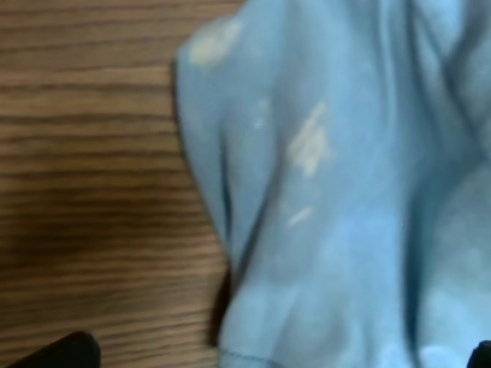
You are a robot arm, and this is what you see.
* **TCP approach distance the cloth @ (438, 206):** 5.4 cm
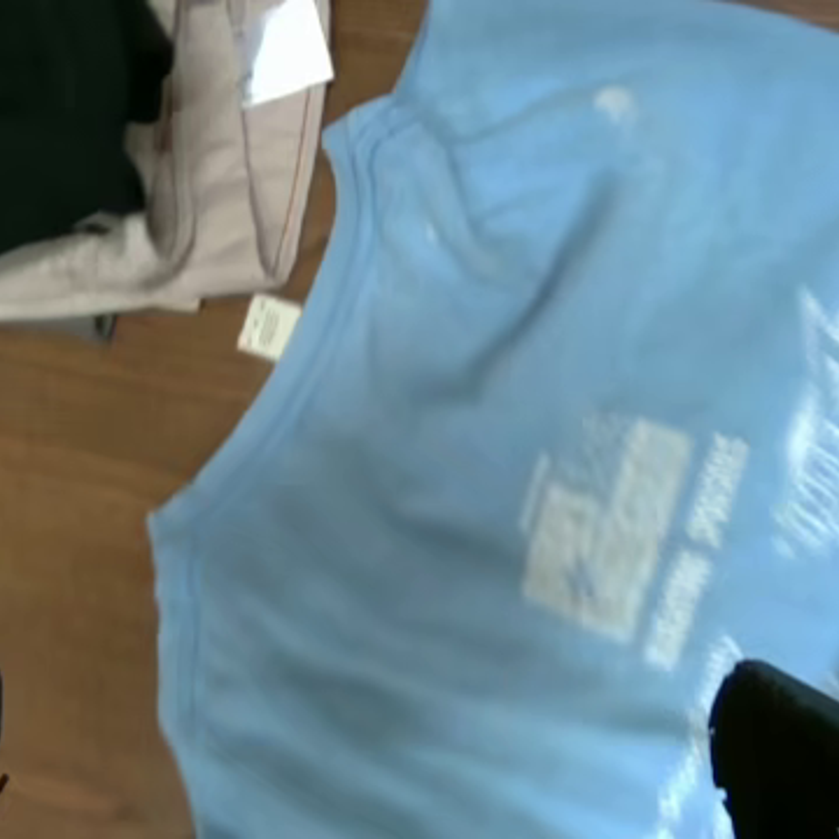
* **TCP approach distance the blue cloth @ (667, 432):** 20.5 cm
